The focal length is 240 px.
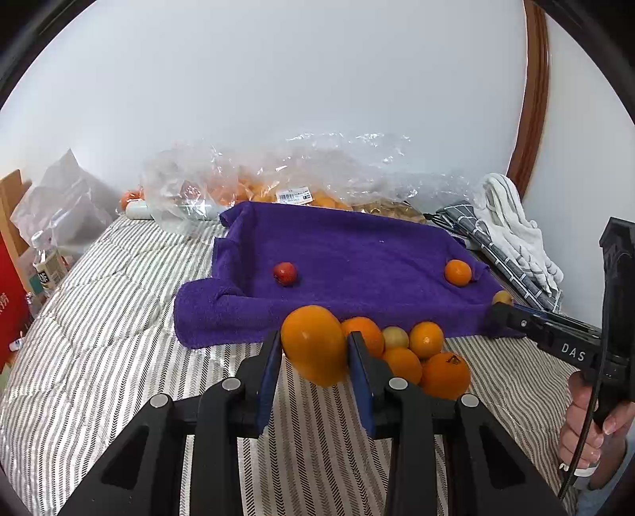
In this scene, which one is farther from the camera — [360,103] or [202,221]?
[360,103]

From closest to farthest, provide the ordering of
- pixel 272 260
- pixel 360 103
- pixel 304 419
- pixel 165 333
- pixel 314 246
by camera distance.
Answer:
pixel 304 419 < pixel 165 333 < pixel 272 260 < pixel 314 246 < pixel 360 103

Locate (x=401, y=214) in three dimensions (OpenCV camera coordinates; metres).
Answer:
(0.167, -0.116, 0.441)

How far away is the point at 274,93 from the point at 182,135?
0.643 ft

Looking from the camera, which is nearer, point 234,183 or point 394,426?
point 394,426

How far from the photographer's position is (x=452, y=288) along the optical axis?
0.928 feet

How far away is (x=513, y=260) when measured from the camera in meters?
0.328

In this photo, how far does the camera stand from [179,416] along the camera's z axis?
0.062 m

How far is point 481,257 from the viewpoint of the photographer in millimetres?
416

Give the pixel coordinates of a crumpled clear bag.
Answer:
[64,206]

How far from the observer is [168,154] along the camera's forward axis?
0.299 meters

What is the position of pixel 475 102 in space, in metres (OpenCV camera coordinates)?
(0.398, -0.426, 0.392)

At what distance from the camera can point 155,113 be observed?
32.9 centimetres

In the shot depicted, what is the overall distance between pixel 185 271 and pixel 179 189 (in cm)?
16.2

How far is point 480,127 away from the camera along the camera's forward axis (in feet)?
1.423

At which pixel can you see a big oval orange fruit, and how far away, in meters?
[316,349], 0.109 meters

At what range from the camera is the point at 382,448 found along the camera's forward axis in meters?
0.126

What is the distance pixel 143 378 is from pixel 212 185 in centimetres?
29.0

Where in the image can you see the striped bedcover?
(99, 318)

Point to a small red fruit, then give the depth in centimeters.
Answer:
(285, 273), 23.2 centimeters

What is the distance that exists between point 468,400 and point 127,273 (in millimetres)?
310
